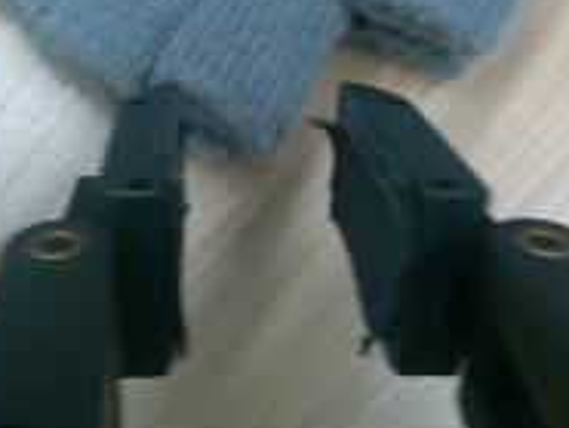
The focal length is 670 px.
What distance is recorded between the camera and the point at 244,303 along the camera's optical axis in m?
0.13

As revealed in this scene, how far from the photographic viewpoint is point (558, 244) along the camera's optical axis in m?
0.08

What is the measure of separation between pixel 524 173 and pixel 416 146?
0.176 ft

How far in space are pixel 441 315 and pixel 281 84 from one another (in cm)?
5.1

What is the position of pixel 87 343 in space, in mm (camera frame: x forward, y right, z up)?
(60, -18, -12)

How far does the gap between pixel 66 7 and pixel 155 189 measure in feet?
0.20

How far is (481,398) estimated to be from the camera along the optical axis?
0.264 ft

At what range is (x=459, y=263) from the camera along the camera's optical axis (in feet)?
0.27

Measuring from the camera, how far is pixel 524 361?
6.7 centimetres

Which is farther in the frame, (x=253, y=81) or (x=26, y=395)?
(x=253, y=81)

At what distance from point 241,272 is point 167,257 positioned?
48 millimetres

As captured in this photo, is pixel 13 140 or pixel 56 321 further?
pixel 13 140

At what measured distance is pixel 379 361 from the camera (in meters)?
0.13

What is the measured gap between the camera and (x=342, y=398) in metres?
0.12

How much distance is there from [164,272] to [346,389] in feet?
0.18

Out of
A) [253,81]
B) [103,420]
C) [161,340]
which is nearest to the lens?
[103,420]

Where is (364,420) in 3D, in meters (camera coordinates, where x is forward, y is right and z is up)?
(0.124, 0.014, -0.036)

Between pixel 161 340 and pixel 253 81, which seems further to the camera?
pixel 253 81

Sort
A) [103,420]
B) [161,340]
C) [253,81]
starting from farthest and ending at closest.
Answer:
[253,81] > [161,340] > [103,420]

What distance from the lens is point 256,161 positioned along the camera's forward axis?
13.1 centimetres

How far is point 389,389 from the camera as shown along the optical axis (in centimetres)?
12.5

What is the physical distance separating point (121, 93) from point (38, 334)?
2.75 inches

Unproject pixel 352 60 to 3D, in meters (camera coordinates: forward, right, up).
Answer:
(0.136, 0.013, 0.031)
